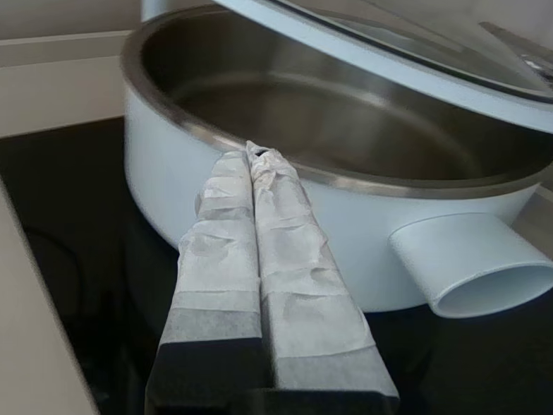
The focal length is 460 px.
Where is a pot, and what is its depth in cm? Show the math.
Pixel: (406, 214)
Edges: (126, 98), (549, 259)
Apparent size = √((549 - 126)² + (259 - 98)²) = 453 px
Physical size ≈ 26.0 cm
Depth = focal length · physical size / apparent size = 460 · 26.0 / 453 = 26.4 cm
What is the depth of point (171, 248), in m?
0.326
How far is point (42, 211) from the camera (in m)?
0.347
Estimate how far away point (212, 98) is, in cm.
47.3
